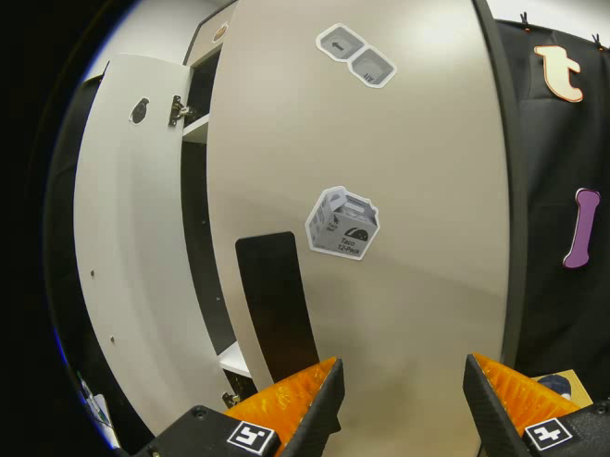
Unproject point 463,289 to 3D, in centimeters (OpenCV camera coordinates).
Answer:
(13.5, 6.0, 22.2)

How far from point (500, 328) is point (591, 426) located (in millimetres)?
225

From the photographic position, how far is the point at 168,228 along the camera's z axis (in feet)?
1.38

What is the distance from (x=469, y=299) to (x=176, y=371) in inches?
16.85

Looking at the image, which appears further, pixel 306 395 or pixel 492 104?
pixel 492 104

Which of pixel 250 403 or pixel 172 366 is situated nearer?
pixel 250 403

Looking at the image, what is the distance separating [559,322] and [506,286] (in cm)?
75.3

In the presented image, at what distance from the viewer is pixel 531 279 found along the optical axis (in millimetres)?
620

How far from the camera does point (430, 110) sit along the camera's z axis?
20.5 centimetres

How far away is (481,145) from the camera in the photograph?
209 millimetres

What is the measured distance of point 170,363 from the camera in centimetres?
37.4

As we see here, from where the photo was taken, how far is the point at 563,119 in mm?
555

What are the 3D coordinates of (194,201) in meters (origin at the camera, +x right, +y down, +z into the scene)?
(-0.189, -0.053, 0.471)

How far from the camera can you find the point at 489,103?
0.20m

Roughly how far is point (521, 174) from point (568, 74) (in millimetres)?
868

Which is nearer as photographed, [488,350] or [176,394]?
[488,350]

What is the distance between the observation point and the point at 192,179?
1.531ft

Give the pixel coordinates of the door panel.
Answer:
[395, 281]
